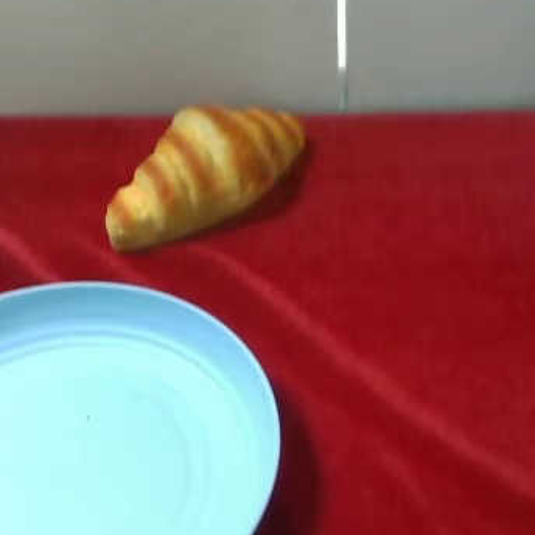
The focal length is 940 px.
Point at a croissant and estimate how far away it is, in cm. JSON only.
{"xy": [207, 174], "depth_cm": 57.5}
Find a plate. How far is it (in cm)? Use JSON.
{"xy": [41, 476], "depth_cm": 46.8}
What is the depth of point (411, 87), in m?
0.688
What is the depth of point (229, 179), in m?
0.580
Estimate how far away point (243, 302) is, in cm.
54.5
